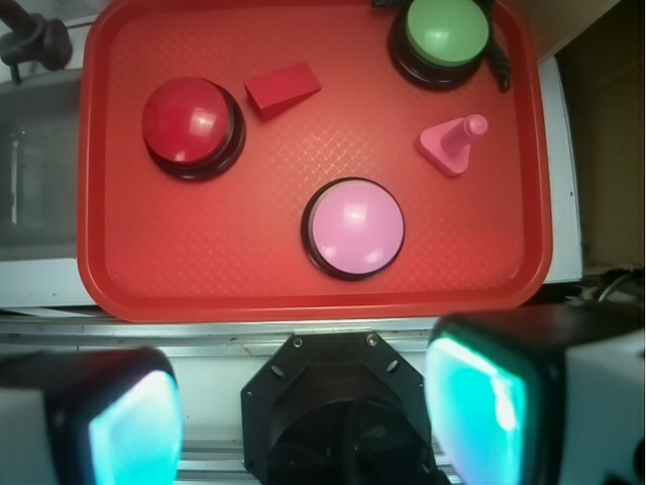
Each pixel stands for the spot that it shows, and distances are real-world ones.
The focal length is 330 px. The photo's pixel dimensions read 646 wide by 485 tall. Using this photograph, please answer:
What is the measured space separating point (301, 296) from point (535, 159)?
0.234 m

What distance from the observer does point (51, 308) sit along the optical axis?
10.99 inches

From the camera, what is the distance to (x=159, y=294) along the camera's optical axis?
11.00 inches

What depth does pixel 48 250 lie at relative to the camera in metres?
0.280

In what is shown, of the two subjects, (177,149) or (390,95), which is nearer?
(177,149)

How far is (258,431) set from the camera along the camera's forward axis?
0.253 m

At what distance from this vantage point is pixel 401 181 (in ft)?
0.938

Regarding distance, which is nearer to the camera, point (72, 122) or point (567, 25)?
point (567, 25)

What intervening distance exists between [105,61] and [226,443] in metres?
0.353

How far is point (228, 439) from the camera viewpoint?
0.274 m

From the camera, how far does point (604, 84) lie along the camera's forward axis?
0.260m

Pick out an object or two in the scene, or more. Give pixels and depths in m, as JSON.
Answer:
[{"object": "green button", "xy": [444, 33], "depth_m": 0.261}, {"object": "red wedge block", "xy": [281, 90], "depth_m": 0.277}, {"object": "pink bolt", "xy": [454, 144], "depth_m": 0.258}, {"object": "red tray", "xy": [203, 274], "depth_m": 0.281}, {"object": "pink button", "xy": [355, 227], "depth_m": 0.251}, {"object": "red button", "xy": [190, 123], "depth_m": 0.247}]

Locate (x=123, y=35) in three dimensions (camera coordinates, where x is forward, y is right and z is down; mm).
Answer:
(288, -169, -195)

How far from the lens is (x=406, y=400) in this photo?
10.07 inches

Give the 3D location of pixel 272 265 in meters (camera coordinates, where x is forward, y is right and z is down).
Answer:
(0.282, -0.029, 0.015)

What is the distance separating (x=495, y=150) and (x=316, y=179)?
0.162 m

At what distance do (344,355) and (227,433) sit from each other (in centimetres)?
12.2
